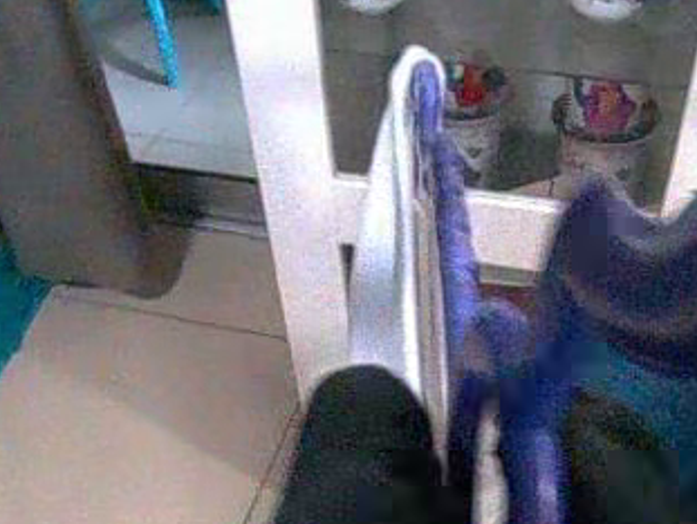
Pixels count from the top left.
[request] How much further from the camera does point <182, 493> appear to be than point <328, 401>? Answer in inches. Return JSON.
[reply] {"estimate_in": 36.4}
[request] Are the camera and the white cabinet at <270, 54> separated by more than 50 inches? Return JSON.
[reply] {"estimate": false}
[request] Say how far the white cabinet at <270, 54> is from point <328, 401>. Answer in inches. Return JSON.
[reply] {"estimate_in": 21.2}
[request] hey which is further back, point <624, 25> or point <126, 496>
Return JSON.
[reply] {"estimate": "point <126, 496>"}
